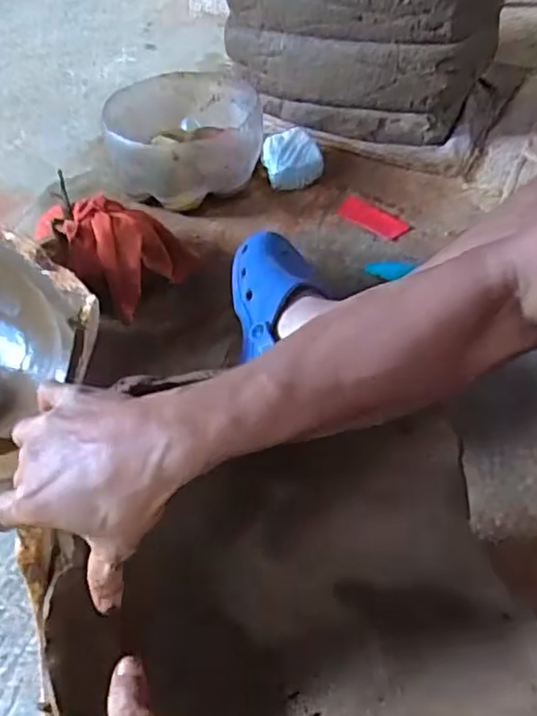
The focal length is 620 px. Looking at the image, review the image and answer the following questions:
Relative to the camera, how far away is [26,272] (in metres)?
0.64

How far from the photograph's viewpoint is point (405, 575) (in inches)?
20.41

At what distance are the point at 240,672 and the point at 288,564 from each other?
0.09 meters

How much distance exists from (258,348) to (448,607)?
0.909ft

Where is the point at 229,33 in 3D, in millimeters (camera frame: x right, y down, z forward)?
(-67, -562, 1031)

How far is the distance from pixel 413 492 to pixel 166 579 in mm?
209

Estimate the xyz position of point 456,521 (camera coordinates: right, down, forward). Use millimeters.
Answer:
(140, 122, 518)

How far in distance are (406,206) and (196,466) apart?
66.0 cm

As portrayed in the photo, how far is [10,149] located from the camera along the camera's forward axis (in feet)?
3.53

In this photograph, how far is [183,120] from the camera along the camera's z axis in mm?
999

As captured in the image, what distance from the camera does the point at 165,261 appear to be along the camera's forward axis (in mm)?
757

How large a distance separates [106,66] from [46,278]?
87.8 centimetres

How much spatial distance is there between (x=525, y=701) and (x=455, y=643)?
9.4 centimetres

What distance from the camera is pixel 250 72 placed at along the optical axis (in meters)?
1.01

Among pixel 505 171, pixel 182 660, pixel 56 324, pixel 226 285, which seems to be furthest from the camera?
pixel 505 171

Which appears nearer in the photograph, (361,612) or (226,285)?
(361,612)

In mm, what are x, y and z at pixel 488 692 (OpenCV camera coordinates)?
(129, 200, 422)

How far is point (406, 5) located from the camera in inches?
33.00

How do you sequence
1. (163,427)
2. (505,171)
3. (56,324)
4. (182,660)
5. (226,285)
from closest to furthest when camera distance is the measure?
1. (163,427)
2. (182,660)
3. (56,324)
4. (226,285)
5. (505,171)

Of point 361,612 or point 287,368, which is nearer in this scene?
point 287,368

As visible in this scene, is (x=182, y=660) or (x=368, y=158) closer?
(x=182, y=660)

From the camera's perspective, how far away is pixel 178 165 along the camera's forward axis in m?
0.84

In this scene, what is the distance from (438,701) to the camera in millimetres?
434
